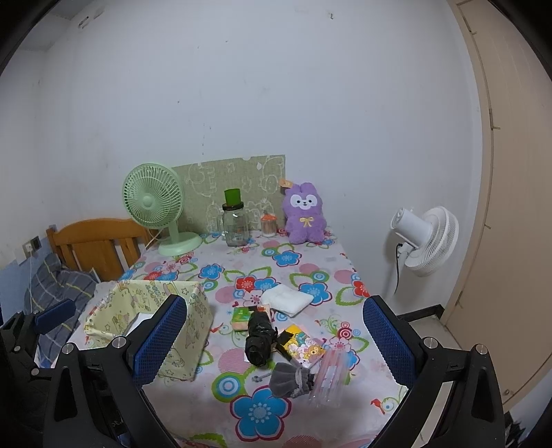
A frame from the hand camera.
Work out how far the fabric box seen at <196, 327> is from the camera's viewpoint. I need it in centimeters.
~30.9 centimeters.

Work out how far the grey glove seen at <293, 379> is from the camera's viewpoint. I need it in centimeters.
~23.8 centimeters.

Work out how far the surface at <348, 318> is from the camera's viewpoint. I need it in centimeters.
~37.4 centimeters.

Work out how far the surface at <336, 242> is from the camera's viewpoint. I need it in centimeters.
~68.5 centimeters.

